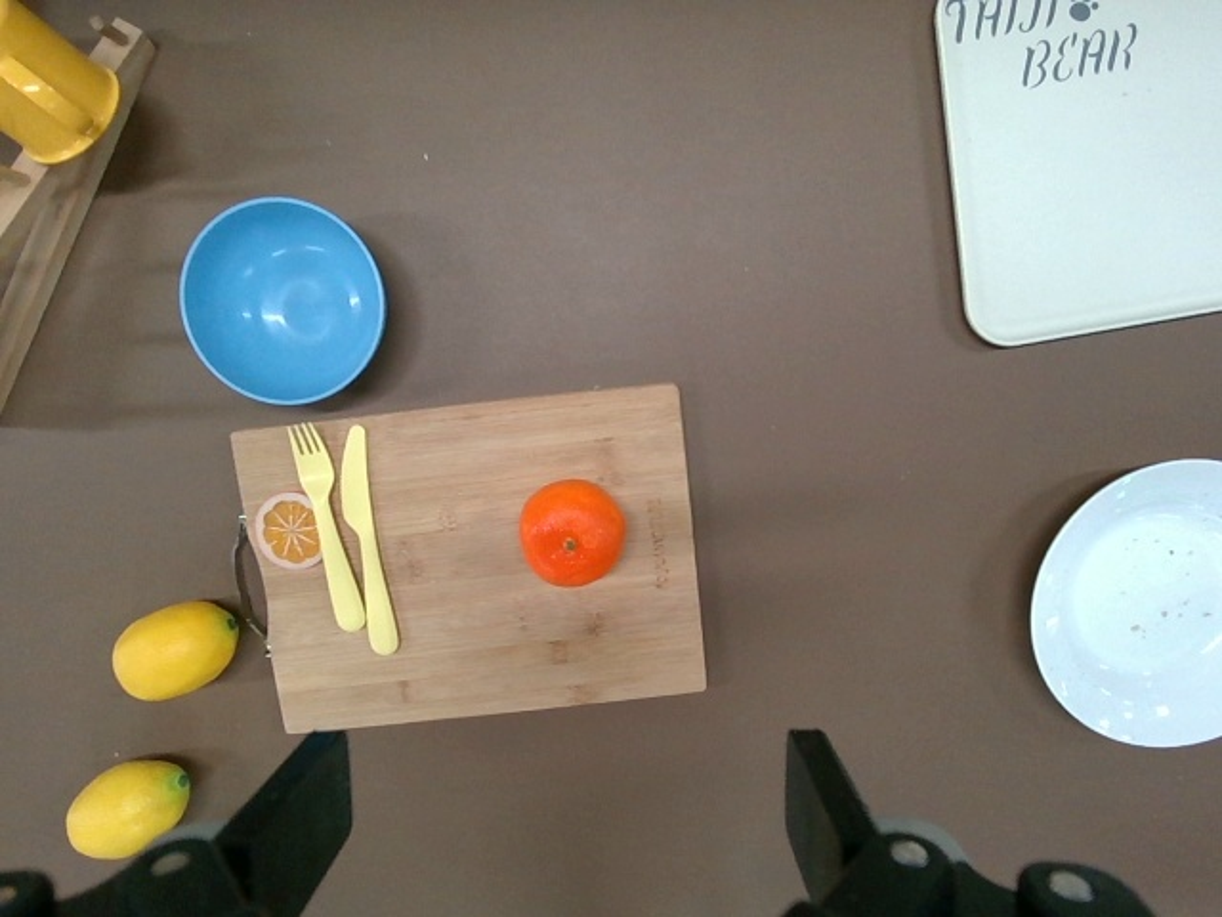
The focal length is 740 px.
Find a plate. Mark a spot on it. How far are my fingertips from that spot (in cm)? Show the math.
Where the fingertips would meet: at (570, 746), depth ≈ 16.4 cm
Plate: at (1127, 602), depth ≈ 57.5 cm
Forward = object depth - fingertip depth = 57.5 - 16.4 = 41.1 cm
Right of the fingertips ≈ 41.0 cm
Down from the fingertips ≈ 4.4 cm
Straight-line distance = √(forward² + right² + down²) = √(41.1² + 41.0² + 4.4²) = 58.2 cm
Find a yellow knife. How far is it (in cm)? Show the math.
Pixel: (354, 476)
Opposite edges: (347, 431), (384, 654)
Apparent size = √((384 - 347)² + (654 - 431)²) = 226 px
True size ≈ 16.9 cm
Depth = focal length · true size / apparent size = 740 · 16.9 / 226 = 55.3 cm
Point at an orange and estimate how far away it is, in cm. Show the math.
Pixel: (569, 526)
Opposite edges: (572, 480), (572, 585)
Apparent size = 585 - 480 = 105 px
True size ≈ 7.2 cm
Depth = focal length · true size / apparent size = 740 · 7.2 / 105 = 50.7 cm
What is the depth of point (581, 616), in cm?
55.8
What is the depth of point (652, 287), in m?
0.538
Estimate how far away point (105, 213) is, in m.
0.525
